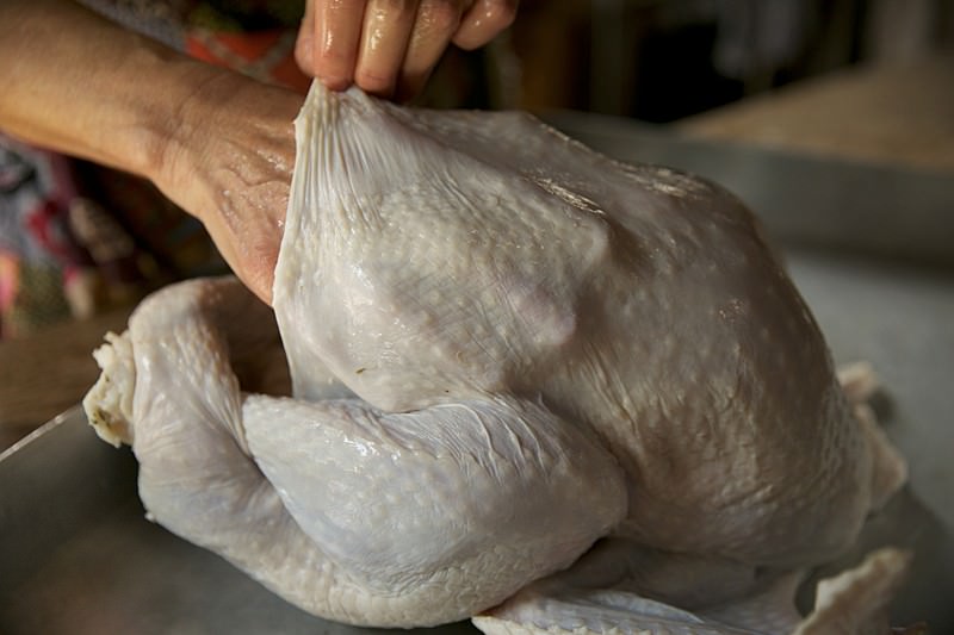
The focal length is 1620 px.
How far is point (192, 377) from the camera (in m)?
0.780
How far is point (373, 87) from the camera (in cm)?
78.7
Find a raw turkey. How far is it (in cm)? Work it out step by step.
Pixel: (508, 394)
Opposite edges: (115, 335), (902, 466)
Apparent span = sqrt((902 - 115)^2 + (466 - 335)^2) = 798 px
True span ≈ 37.0 cm
Distance = focal length * true span / apparent span = 1620 * 37.0 / 798 = 75.1 cm
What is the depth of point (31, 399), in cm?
96.1
